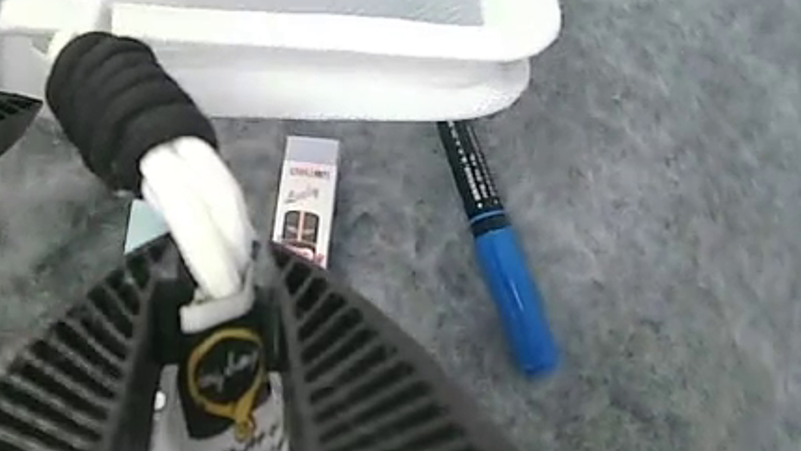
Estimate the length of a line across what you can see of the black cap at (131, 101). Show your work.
Physical span ≈ 1.7 cm
Edge pixels: (73, 142), (168, 76)
Apparent span = √((168 − 73)² + (142 − 76)²) = 116 px
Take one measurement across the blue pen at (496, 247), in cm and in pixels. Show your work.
Physical span ≈ 1.3 cm
Edge pixels: (476, 255), (518, 240)
Apparent span = √((518 − 476)² + (255 − 240)²) = 45 px
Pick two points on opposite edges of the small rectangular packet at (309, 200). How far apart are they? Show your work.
Physical span ≈ 1.6 cm
Edge pixels: (276, 198), (334, 203)
Apparent span = √((334 − 276)² + (203 − 198)²) = 58 px
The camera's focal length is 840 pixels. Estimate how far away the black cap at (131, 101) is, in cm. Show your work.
Depth = focal length × physical span / apparent span = 840 × 1.7 / 116 = 12.3 cm
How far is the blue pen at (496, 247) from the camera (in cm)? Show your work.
Depth = focal length × physical span / apparent span = 840 × 1.3 / 45 = 24.3 cm
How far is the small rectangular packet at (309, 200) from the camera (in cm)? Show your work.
Depth = focal length × physical span / apparent span = 840 × 1.6 / 58 = 23.2 cm
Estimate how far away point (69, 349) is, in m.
0.101
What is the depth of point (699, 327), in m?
0.245
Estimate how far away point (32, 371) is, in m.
0.097
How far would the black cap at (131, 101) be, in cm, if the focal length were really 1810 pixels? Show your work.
Depth = focal length × physical span / apparent span = 1810 × 1.7 / 116 = 26.5 cm
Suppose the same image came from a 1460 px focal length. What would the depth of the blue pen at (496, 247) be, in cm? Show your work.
Depth = focal length × physical span / apparent span = 1460 × 1.3 / 45 = 42.2 cm
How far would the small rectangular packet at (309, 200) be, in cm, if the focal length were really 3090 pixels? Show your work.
Depth = focal length × physical span / apparent span = 3090 × 1.6 / 58 = 85.2 cm
